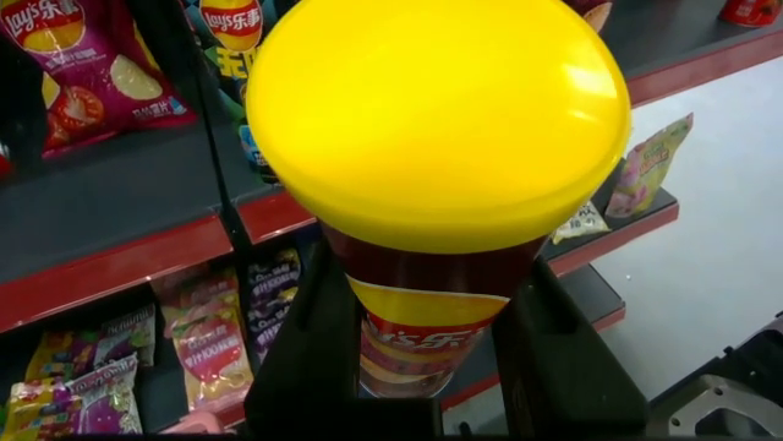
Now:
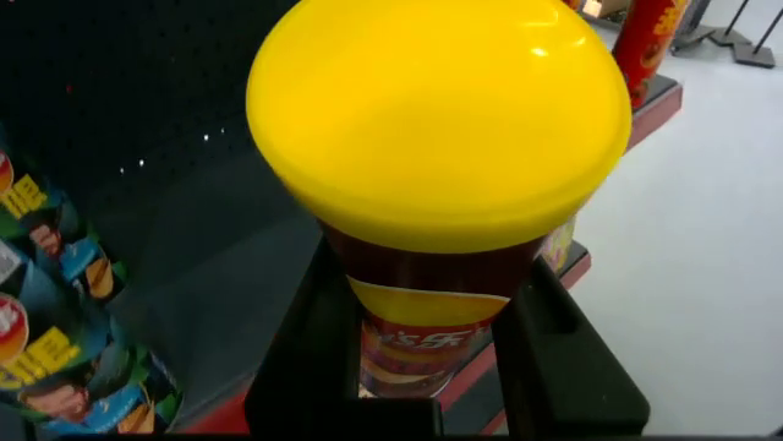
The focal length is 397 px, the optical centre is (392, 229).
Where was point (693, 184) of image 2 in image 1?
out of view
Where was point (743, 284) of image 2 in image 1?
out of view
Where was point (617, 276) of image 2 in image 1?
[707, 260]
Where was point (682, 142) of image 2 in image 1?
out of view
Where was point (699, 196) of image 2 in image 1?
out of view
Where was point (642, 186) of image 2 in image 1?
[764, 177]
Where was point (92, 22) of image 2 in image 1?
out of view
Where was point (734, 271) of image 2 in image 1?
out of view
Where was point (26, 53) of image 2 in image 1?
out of view
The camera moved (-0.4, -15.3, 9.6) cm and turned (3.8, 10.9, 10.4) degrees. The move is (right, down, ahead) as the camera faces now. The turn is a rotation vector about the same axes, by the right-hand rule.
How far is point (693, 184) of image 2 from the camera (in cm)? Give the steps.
In image 1: out of view, so can't triangulate
Estimated depth ≈ 191.0 cm
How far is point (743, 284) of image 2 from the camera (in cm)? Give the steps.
In image 1: out of view, so can't triangulate
Estimated depth ≈ 154.3 cm
